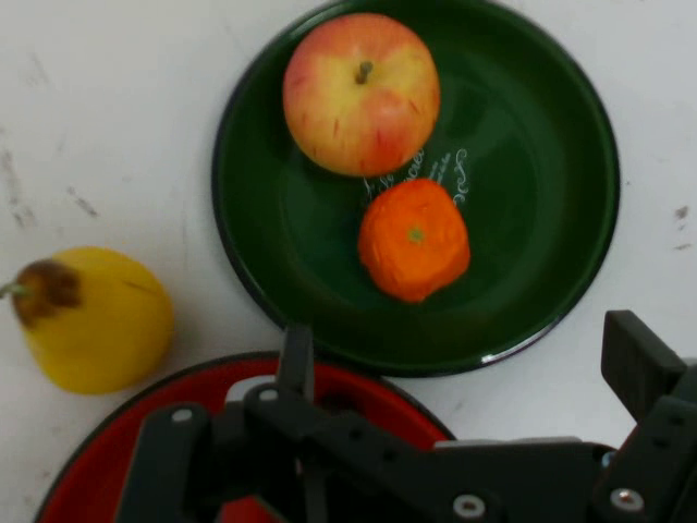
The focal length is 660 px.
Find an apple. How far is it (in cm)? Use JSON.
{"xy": [363, 93], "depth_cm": 32.3}
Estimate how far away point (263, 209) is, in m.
0.374
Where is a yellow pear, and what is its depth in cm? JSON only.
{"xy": [93, 323], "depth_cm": 30.2}
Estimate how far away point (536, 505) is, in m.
0.100
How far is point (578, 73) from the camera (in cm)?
36.7
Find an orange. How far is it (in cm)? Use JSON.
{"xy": [414, 240], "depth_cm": 33.1}
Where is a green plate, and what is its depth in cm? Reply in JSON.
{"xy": [545, 142], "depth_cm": 38.3}
